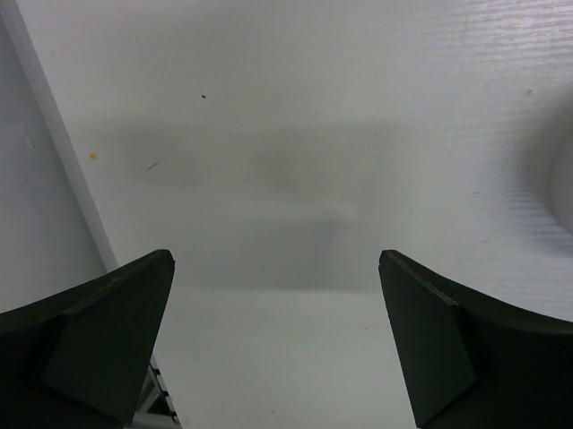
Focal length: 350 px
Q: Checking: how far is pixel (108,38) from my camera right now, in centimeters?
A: 17.6 centimeters
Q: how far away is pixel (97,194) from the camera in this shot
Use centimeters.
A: 22.1 centimeters
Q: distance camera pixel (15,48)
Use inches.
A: 7.5 inches
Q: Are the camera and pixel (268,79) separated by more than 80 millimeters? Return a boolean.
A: True
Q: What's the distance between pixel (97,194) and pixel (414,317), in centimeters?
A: 20.0 centimeters
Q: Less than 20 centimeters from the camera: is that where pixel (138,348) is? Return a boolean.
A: True
